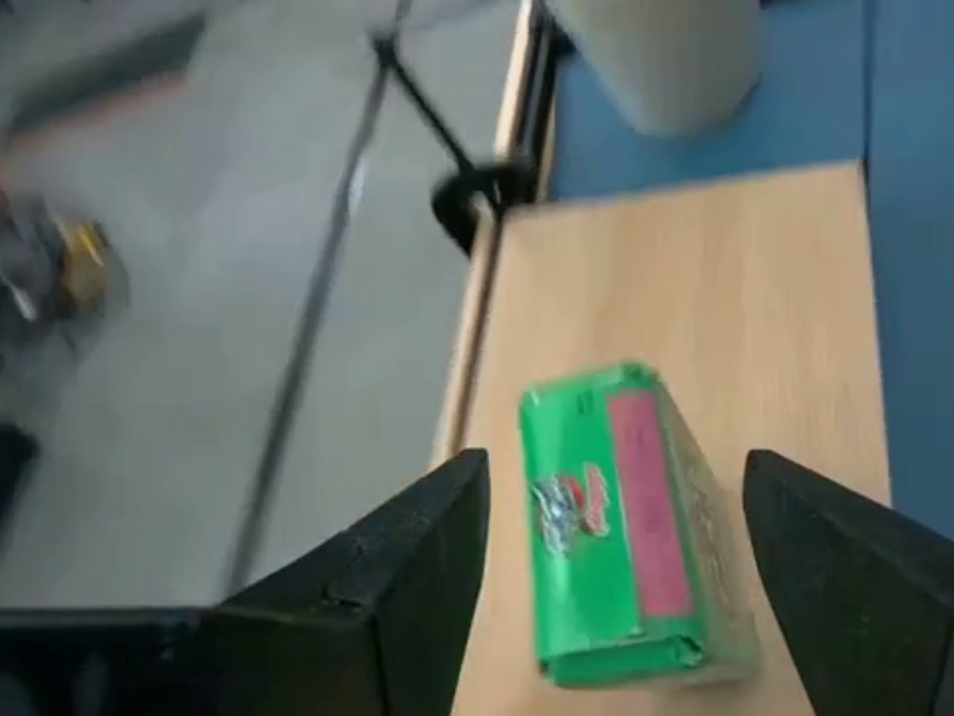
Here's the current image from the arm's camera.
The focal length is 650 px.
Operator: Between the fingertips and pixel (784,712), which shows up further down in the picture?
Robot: Pixel (784,712)
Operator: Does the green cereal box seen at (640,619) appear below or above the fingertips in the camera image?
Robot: Below
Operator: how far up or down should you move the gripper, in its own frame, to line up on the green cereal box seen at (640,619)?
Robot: 47 millimeters down
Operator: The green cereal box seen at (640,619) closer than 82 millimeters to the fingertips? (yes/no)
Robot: Yes
